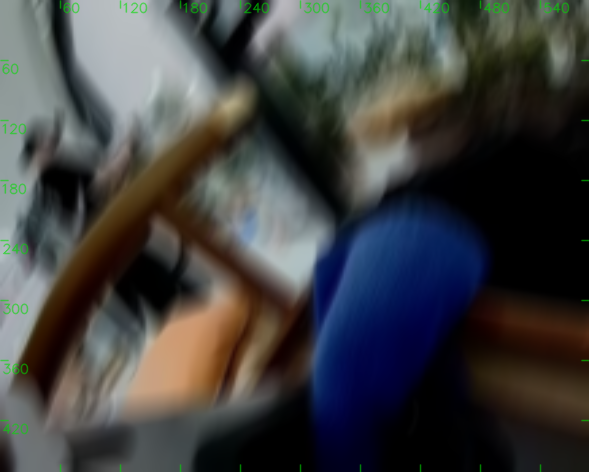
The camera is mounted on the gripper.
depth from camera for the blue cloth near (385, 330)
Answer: 6.2cm
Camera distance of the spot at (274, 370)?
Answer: 14.8cm
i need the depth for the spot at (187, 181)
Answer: 13.5cm
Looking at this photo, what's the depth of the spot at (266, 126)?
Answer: 59.5cm
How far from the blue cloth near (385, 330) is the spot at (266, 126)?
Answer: 62.1cm
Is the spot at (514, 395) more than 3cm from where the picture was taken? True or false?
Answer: true
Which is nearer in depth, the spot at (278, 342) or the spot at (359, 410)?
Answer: the spot at (359, 410)
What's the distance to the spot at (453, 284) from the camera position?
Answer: 6.2cm
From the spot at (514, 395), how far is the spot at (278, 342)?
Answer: 13.5cm
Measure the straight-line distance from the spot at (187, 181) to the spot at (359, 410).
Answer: 13.7cm
